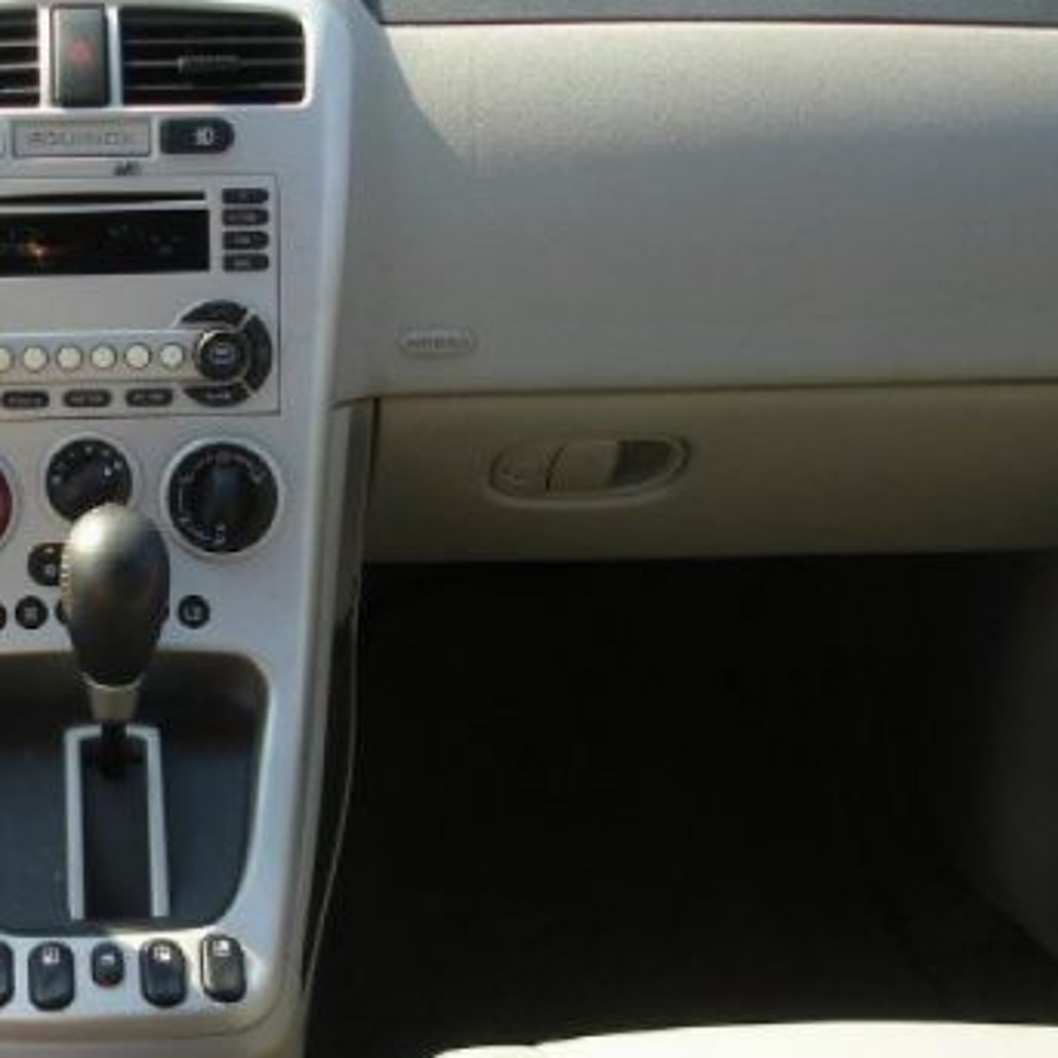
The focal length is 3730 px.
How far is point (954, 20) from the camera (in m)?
2.308
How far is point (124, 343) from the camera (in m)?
2.255
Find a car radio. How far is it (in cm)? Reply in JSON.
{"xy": [84, 297], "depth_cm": 225.5}
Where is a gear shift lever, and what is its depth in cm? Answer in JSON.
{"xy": [115, 615], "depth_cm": 213.1}
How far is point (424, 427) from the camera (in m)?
2.385
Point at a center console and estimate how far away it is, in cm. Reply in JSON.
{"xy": [47, 402], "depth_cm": 226.1}
